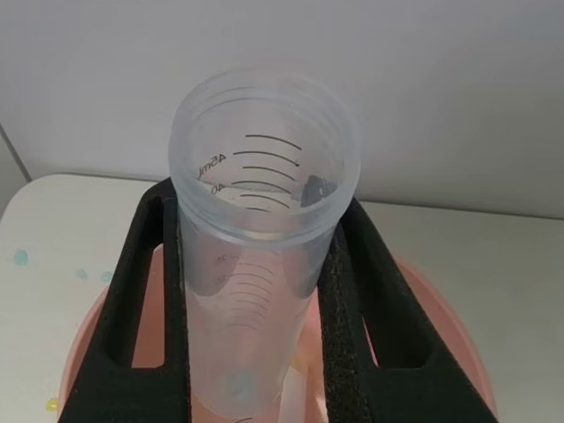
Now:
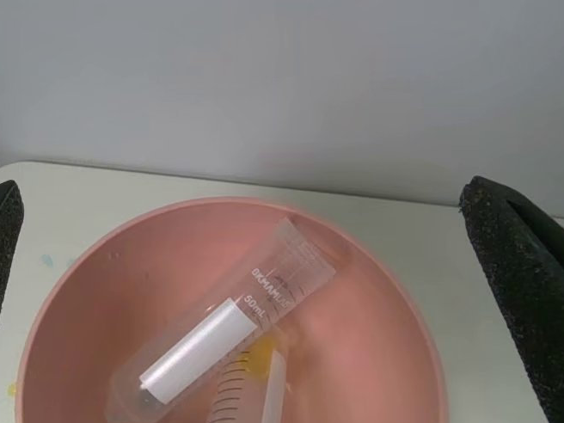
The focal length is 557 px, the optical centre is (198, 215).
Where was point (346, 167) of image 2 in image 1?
[384, 175]
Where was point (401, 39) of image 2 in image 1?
[443, 46]
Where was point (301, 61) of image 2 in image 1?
[338, 70]
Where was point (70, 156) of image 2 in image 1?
[103, 168]
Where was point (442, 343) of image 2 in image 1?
[488, 356]
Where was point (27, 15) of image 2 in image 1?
[60, 32]
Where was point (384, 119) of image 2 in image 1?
[425, 127]
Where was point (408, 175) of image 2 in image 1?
[449, 183]
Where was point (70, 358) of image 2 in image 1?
hidden
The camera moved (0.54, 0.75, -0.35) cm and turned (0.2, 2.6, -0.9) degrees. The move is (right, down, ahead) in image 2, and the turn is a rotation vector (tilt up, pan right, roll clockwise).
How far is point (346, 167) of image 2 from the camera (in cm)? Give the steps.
In image 1: (384, 175)
Lens distortion: small
With the camera's turn undone = (384, 175) rotated by (-0.2, -2.6, 0.9) degrees = (357, 180)
Disparity in y = 180 − 167 = 13 px
Pixels from centre = 180 − 215 = -35 px
Depth = (focal length × move down − pixels from centre × move ahead) ÷ disparity = (557 × 0.75 − (-35) × (-0.35)) ÷ 13 = (417.75 − 12.25) ÷ 13 = 405.5 ÷ 13 = 31.2 cm
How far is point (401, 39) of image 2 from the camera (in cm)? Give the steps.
In image 1: (443, 46)
Lens distortion: small
With the camera's turn undone = (443, 46) rotated by (-0.2, -2.6, 0.9) degrees = (416, 55)
Disparity in y = 55 − 39 = 16 px
Pixels from centre = 55 − 215 = -160 px
Depth = (focal length × move down − pixels from centre × move ahead) ÷ disparity = (557 × 0.75 − (-160) × (-0.35)) ÷ 16 = (417.75 − 56) ÷ 16 = 361.75 ÷ 16 = 22.6 cm
